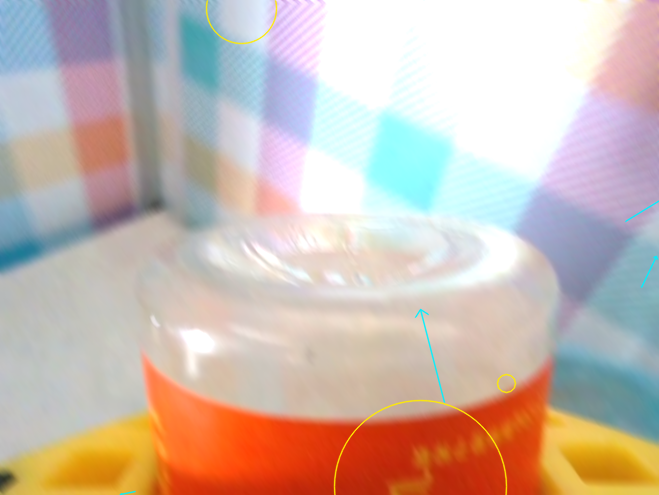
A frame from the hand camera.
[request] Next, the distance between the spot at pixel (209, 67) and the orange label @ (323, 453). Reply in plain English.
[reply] The estimated distance from the orange label @ (323, 453) to the spot at pixel (209, 67) is 25.9 in.
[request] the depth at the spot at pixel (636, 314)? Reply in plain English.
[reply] The camera is separated from the spot at pixel (636, 314) by 15.3 in.
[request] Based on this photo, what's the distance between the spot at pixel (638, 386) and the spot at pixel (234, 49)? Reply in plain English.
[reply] The spot at pixel (234, 49) lies at a distance from the spot at pixel (638, 386) of about 21.9 in.
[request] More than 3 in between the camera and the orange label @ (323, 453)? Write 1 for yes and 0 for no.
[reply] 0
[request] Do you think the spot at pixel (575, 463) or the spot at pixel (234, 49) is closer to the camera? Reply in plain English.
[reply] Of the spot at pixel (575, 463) and the spot at pixel (234, 49), the camera is closer to the spot at pixel (575, 463).
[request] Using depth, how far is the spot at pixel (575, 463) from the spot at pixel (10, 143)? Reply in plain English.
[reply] The distance of the spot at pixel (575, 463) from the spot at pixel (10, 143) is about 30.2 in.
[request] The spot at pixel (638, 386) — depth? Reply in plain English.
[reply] Judging by eye, the spot at pixel (638, 386) is 12.5 in from the camera.
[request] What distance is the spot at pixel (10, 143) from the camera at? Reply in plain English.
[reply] The range from the camera to the spot at pixel (10, 143) is 25.1 in.
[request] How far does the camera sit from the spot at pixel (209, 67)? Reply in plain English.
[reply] The z-distance from the camera to the spot at pixel (209, 67) is 24.6 in.
